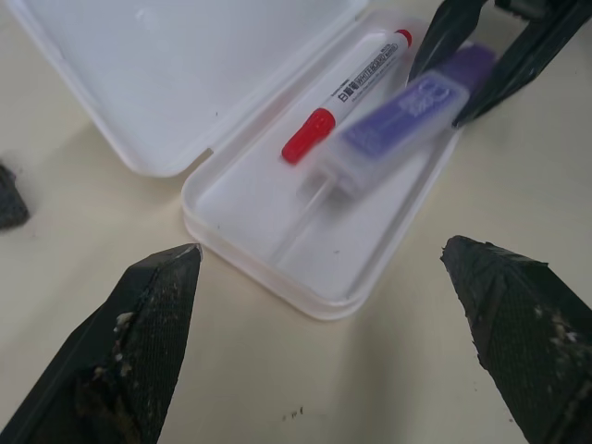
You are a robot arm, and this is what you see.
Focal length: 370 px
<question>distance camera the point at [405, 364]</question>
<answer>13.4cm</answer>
<question>distance camera the point at [360, 171]</question>
<answer>15.5cm</answer>
<question>distance camera the point at [415, 127]</question>
<answer>16.5cm</answer>
<question>distance camera the point at [371, 67]</question>
<answer>21.1cm</answer>
<question>distance camera the point at [44, 15]</question>
<answer>10.8cm</answer>
<question>distance camera the point at [276, 333]</question>
<answer>13.6cm</answer>
